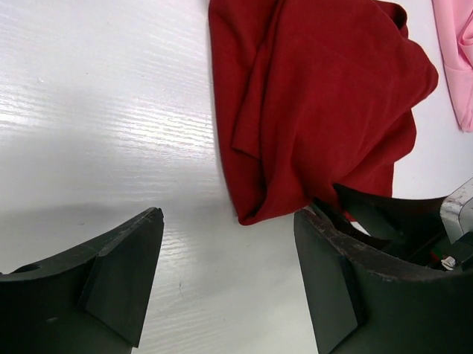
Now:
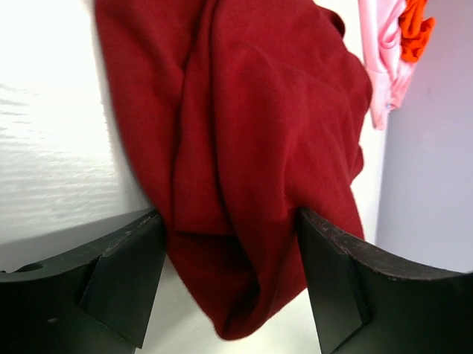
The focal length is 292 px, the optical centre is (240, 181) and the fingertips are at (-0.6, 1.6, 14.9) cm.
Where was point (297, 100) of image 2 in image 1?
[329, 80]
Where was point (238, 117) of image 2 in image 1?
[281, 85]
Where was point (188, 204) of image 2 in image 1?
[243, 133]
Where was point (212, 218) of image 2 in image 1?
[253, 145]
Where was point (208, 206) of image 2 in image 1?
[253, 136]
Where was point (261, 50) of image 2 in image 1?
[314, 40]
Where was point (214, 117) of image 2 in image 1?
[266, 81]
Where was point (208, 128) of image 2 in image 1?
[262, 87]
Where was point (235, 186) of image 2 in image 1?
[269, 127]
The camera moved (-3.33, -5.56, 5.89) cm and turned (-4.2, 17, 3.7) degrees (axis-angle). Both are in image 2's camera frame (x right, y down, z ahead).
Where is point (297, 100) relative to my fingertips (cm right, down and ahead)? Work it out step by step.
Match in image 1: (329, 80)
Lens distortion: small
Without the rotation = (329, 80) rotated by (4.2, -17, -3.7) degrees = (234, 57)
Disparity in x = 234 - 297 = -63 px
Pixels from centre = 234 - 240 = -6 px
Depth = (focal length * move right - pixels from centre * move ahead) / disparity = (292 * (-3.33) - (-6) * 5.89) / (-63) = (-972.36 - (-35.34)) / (-63) = -937.02 / (-63) = 14.9 cm
Right of the camera = (x - centre x) * depth / focal length = (297 - 240) * 14.9 / 292 = 2.9 cm
Down from the camera = (y - centre y) * depth / focal length = (100 - 181) * 14.9 / 292 = -4.1 cm
From the fingertips = (right, down, depth) - fingertips = (2.9, -4.1, 14.9) - (-0.6, 1.6, 14.9) = (3.5, -5.7, 0.0) cm
Between the fingers? no
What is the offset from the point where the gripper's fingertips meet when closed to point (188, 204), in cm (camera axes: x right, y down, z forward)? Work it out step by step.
Match in image 1: (243, 133)
Lens distortion: small
Without the rotation = (243, 133) rotated by (4.2, -17, -3.7) degrees = (149, 111)
Disparity in y = 111 - 204 = -93 px
Pixels from centre = 111 - 181 = -70 px
Depth = (focal length * move down - pixels from centre * move ahead) / disparity = (292 * (-5.56) - (-70) * 5.89) / (-93) = (-1623.52 - (-412.3)) / (-93) = -1211.22 / (-93) = 13.0 cm
Right of the camera = (x - centre x) * depth / focal length = (188 - 240) * 13.0 / 292 = -2.3 cm
Down from the camera = (y - centre y) * depth / focal length = (204 - 181) * 13.0 / 292 = 1.0 cm
From the fingertips = (right, down, depth) - fingertips = (-2.3, 1.0, 13.0) - (-0.6, 1.6, 14.9) = (-1.7, -0.6, -1.9) cm
Between the fingers? no
